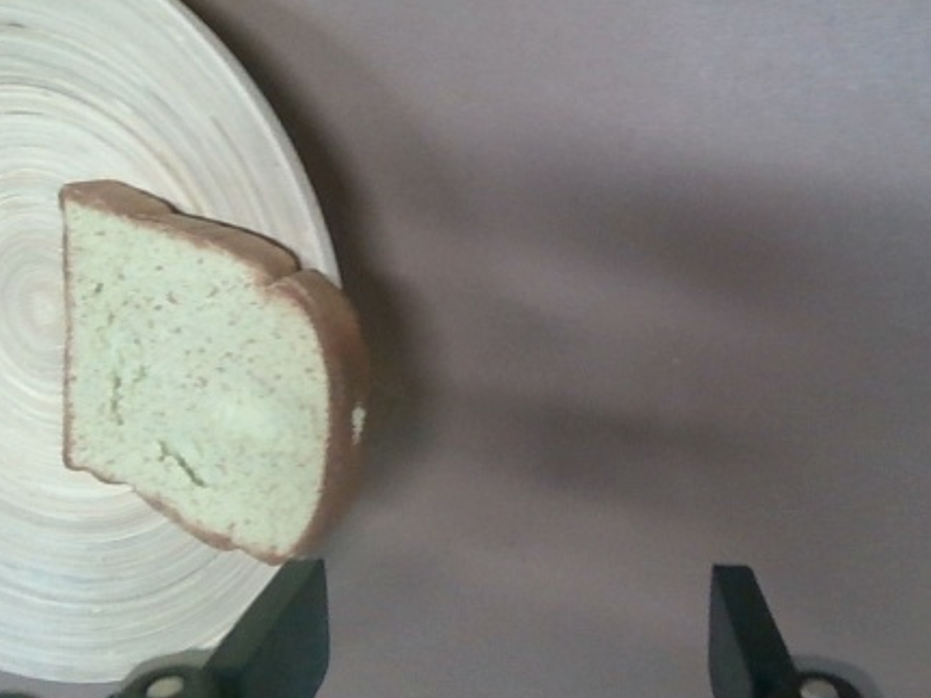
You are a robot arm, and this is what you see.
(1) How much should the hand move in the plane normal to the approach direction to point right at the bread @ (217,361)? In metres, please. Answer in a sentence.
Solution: To line the gripper up with the bread @ (217,361) in its own frame, it should move 0.114 m to the left and 0.022 m up.
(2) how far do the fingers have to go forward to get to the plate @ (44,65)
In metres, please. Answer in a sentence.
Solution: The approach-axis offset between the TCP and the plate @ (44,65) is 0.159 m.
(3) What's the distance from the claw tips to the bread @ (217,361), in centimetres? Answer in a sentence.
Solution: The straight-line distance between the gripper tips and the bread @ (217,361) is 17.4 cm.
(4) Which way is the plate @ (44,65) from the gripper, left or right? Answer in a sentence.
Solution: With respect to the fingers, the plate @ (44,65) is located on the left.
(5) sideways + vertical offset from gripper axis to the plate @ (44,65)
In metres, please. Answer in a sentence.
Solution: The in-plane displacement from the gripper axis to the plate @ (44,65) amounts to 0.185 m to the left and 0.127 m up.
